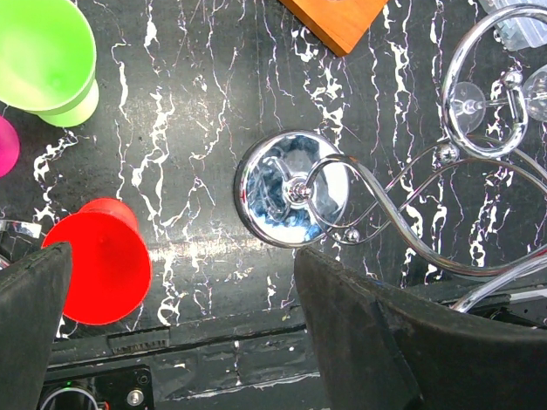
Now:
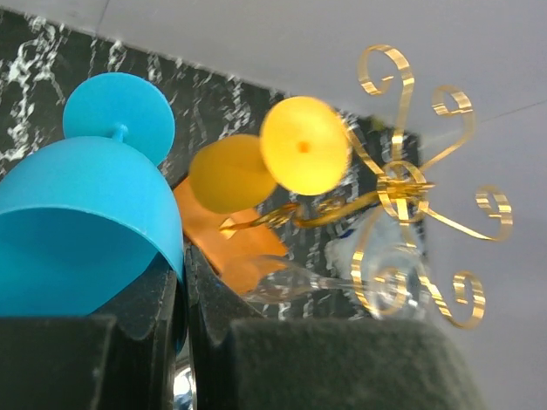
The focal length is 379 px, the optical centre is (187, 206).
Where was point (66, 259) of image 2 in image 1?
out of view
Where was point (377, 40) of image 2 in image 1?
out of view
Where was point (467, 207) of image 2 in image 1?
out of view
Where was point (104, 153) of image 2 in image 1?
out of view
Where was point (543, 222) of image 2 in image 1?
out of view
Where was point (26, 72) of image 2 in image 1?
out of view
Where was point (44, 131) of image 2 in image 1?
out of view
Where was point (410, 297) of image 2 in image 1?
out of view
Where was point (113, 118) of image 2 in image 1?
out of view
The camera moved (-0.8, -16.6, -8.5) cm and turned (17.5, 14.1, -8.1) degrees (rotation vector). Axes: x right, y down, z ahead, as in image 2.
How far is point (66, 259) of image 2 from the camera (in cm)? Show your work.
In image 1: out of view, so can't triangulate
Depth by eye ≈ 15.6 cm
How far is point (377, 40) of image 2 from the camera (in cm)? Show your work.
In image 1: out of view, so can't triangulate
Depth by eye ≈ 57.0 cm
